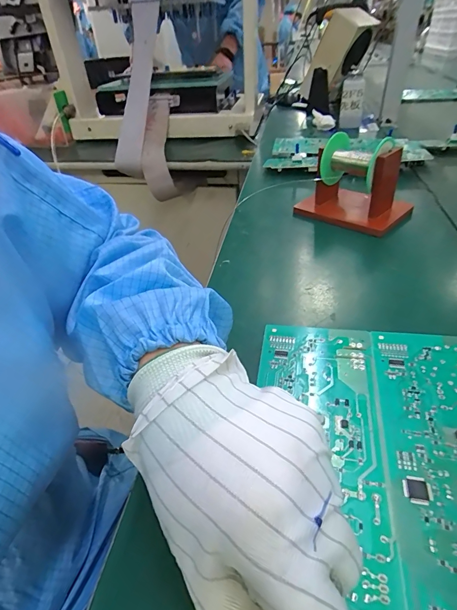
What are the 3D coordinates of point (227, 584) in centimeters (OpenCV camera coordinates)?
(-0.1, 11.1, 14.1)

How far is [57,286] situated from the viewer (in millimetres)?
248

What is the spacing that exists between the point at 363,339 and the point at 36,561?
0.879 ft

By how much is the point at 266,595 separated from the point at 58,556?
0.578 ft

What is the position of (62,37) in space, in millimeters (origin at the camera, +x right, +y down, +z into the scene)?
(-510, -817, 1080)

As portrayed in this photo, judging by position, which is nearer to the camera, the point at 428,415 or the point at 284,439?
the point at 284,439

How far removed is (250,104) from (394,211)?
2.657ft

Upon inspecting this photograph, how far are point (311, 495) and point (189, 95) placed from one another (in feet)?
4.088

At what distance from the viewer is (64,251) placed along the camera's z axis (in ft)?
0.847

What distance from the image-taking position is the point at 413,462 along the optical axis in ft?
0.675

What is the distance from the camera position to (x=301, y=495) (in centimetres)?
13.9

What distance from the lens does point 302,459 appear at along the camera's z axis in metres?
0.149

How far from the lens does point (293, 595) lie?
0.121m

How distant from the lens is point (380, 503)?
0.629 ft

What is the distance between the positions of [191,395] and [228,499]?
0.050 metres

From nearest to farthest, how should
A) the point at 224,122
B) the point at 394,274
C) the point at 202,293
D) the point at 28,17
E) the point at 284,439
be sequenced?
the point at 284,439, the point at 202,293, the point at 394,274, the point at 224,122, the point at 28,17

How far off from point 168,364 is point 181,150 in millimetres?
1100

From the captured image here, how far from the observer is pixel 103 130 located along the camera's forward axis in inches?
45.38

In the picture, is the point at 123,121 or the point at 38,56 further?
the point at 38,56

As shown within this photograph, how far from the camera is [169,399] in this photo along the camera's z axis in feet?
0.550

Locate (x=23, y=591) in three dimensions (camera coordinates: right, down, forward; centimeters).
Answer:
(-11.9, 16.6, 20.4)

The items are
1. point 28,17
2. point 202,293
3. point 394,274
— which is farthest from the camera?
point 28,17

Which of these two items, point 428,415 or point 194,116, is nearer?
point 428,415
